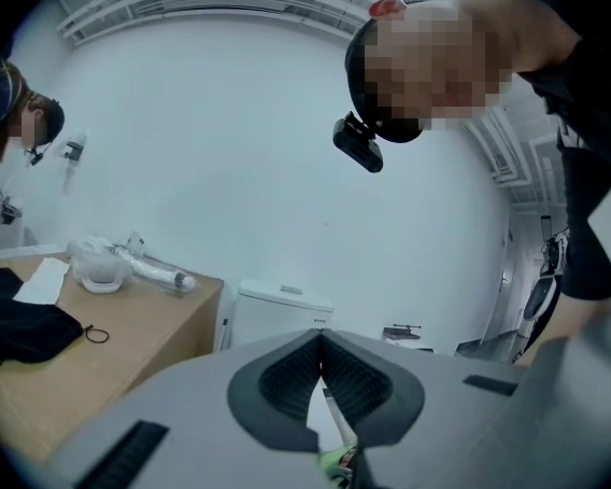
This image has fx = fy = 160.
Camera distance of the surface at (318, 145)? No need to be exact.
Roughly 77 cm.

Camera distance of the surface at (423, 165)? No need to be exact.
Roughly 93 cm.

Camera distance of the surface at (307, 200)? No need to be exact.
Roughly 76 cm.

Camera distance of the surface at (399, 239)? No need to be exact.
Roughly 87 cm.

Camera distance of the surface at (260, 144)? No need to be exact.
Roughly 71 cm.

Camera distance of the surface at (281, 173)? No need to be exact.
Roughly 73 cm.

